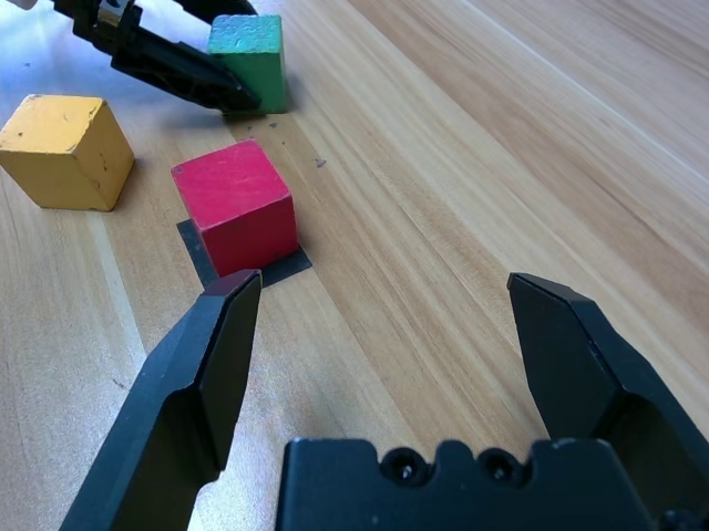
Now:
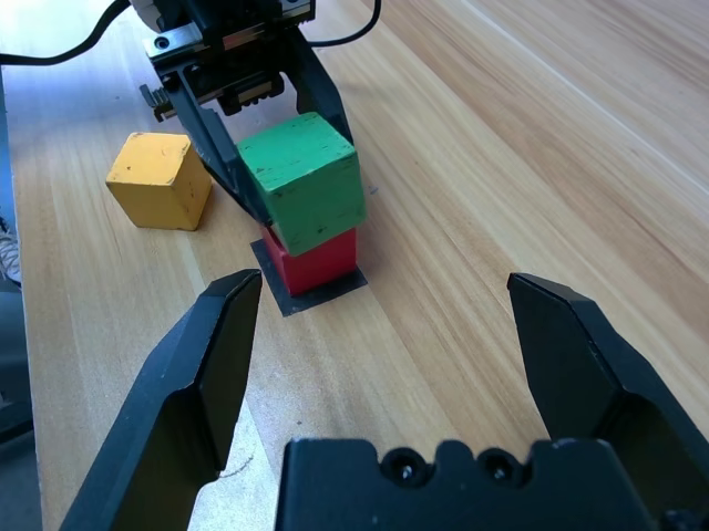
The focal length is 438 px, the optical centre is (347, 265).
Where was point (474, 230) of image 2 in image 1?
[433, 205]
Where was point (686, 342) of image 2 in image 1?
[666, 321]
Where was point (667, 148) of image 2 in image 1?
[636, 117]
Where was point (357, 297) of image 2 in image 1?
[299, 281]
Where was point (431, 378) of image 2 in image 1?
[385, 372]
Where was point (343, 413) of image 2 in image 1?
[281, 417]
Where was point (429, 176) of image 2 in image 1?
[383, 147]
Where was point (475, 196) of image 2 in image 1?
[434, 168]
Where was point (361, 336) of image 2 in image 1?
[304, 327]
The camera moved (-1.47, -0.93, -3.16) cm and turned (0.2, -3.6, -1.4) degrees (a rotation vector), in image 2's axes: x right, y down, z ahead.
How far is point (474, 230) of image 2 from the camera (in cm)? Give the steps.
In image 1: (433, 205)
Lens distortion: small
Corrected for the turn = (433, 205) rotated by (-0.2, 3.6, 1.4) degrees = (463, 208)
Shift in y = 208 − 230 = -22 px
Pixels from centre = 208 − 265 = -57 px
Depth = (focal length × move down − pixels from centre × move ahead) / shift = (438 × (-0.93) − (-57) × (-3.16)) / (-22) = (-407.34 − 180.12) / (-22) = -587.46 / (-22) = 26.7 cm
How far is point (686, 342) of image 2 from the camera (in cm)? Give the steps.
In image 1: (666, 321)
Lens distortion: small
Corrected for the turn = (666, 321) rotated by (-0.2, 3.6, 1.4) degrees = (709, 334)
Shift in x = 709 − 686 = 23 px
Pixels from centre = 709 − 347 = 362 px
Depth = (focal length × move right − pixels from centre × move ahead) / shift = (438 × (-1.47) − 362 × (-3.16)) / 23 = (-643.86 − (-1143.92)) / 23 = 500.06 / 23 = 21.7 cm
